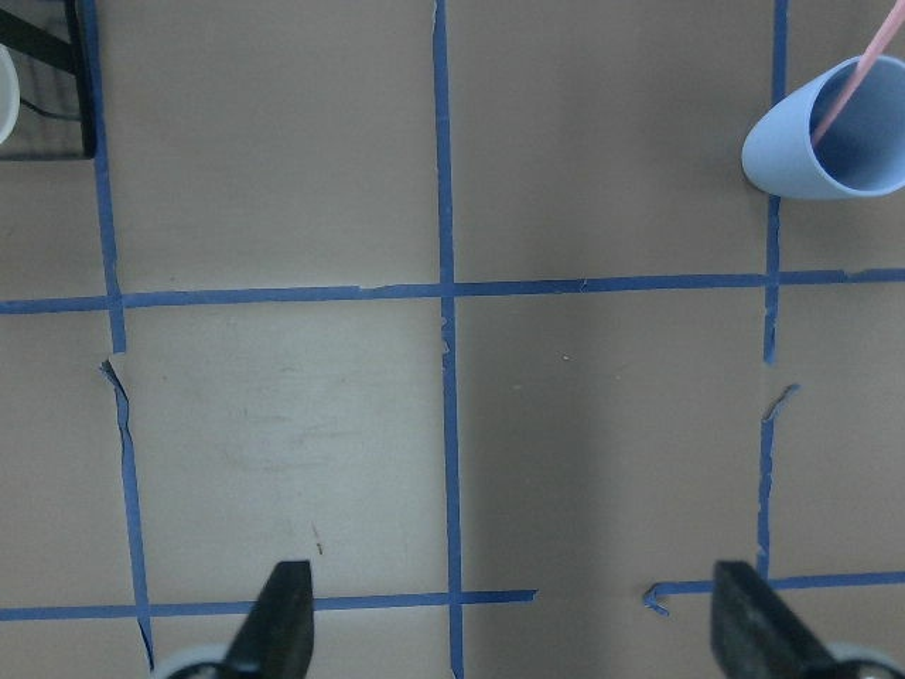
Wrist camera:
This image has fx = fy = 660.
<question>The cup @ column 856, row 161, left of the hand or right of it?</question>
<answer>right</answer>
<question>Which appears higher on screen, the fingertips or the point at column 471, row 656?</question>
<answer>the fingertips</answer>
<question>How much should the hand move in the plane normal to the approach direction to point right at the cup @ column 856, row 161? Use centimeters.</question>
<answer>25.0 to the right, 14.5 up</answer>
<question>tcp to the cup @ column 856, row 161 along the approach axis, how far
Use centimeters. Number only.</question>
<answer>29.3</answer>
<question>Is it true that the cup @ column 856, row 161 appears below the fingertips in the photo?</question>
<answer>no</answer>
